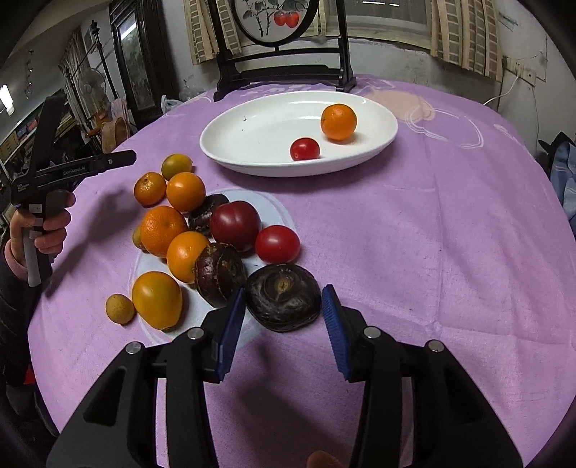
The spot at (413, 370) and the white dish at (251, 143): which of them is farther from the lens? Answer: the white dish at (251, 143)
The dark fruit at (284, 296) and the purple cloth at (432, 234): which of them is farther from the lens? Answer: the purple cloth
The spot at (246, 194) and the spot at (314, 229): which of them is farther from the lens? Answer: the spot at (246, 194)
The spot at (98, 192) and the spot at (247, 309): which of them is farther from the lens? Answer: the spot at (98, 192)
